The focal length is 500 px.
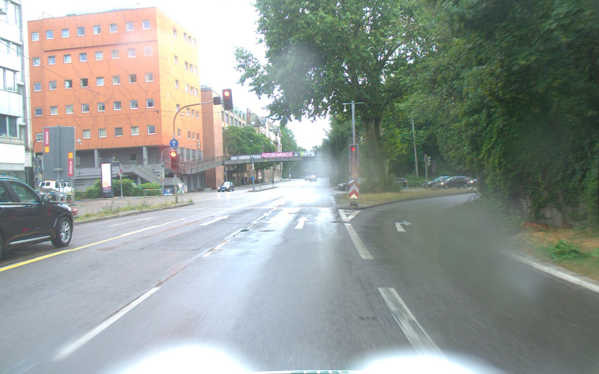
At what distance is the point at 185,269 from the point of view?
8.70 m

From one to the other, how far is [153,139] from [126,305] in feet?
252

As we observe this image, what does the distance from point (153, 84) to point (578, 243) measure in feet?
254

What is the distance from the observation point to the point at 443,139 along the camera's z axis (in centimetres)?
2414

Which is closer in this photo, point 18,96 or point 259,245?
point 259,245

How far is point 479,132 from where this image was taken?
17.4 m

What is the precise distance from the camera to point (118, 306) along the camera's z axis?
6156 millimetres

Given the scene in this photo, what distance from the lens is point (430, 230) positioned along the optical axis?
16.3 m

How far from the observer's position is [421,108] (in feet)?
68.8

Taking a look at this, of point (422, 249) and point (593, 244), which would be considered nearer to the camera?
point (593, 244)

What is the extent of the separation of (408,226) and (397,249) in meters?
6.10

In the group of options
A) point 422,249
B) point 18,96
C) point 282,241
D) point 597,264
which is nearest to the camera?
point 597,264

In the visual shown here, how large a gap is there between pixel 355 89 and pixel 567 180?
87.1 ft

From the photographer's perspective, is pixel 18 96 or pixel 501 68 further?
pixel 18 96

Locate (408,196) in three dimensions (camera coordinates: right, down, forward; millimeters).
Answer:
(7580, 886, 36831)

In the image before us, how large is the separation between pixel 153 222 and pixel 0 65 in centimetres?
2867

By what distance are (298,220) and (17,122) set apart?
31.8 m

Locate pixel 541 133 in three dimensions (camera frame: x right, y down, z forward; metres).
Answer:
(7.43, -1.50, 15.77)

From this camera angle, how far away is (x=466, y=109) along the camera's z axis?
18074 mm

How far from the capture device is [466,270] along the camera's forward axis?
342 inches

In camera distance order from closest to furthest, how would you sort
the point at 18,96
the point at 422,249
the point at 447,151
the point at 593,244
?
the point at 593,244 < the point at 422,249 < the point at 447,151 < the point at 18,96

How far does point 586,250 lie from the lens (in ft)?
29.7

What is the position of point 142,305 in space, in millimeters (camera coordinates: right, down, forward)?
(-1963, 1403, 6103)
